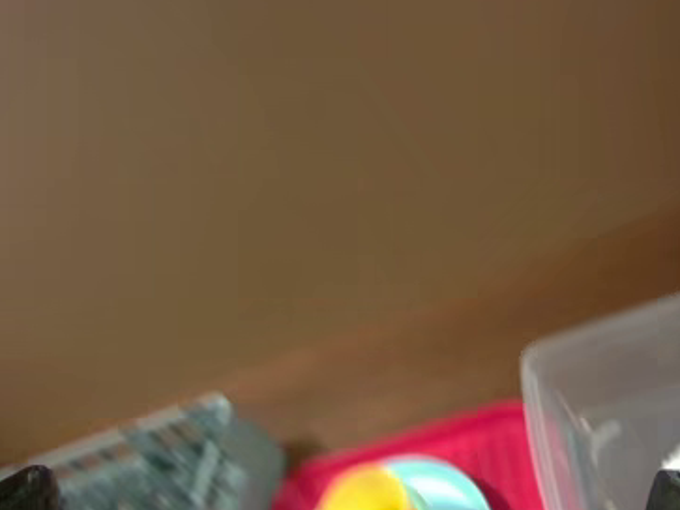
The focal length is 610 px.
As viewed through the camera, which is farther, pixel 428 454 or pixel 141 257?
pixel 141 257

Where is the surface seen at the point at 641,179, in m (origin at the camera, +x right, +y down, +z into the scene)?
(0.320, -0.080, 0.638)

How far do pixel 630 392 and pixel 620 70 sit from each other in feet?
0.996

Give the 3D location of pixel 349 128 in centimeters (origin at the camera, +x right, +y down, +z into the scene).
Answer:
(1.0, -13.1, 63.8)

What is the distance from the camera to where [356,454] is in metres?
0.612

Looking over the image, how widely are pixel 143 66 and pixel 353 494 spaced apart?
0.456m

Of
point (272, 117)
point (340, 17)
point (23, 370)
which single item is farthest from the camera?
point (23, 370)

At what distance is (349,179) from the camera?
67.2 cm

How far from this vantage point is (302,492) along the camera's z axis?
0.623 m

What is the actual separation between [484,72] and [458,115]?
0.049 m

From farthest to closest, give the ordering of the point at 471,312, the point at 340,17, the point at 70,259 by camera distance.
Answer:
the point at 70,259 → the point at 471,312 → the point at 340,17

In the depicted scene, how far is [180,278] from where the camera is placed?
0.776 m

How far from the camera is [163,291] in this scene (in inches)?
31.17

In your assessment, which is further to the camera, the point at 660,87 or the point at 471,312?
the point at 471,312

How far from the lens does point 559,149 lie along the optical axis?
0.628 metres

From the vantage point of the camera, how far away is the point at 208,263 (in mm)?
757

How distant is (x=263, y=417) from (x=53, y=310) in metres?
0.327

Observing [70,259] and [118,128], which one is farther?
[70,259]

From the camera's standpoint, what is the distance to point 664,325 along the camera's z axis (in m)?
0.440

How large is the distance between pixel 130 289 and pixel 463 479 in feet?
1.624

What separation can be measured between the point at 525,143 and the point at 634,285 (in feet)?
0.596

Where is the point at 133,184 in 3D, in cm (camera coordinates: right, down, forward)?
(-23.6, -8.0, 70.3)

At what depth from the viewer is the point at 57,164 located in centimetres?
69.6
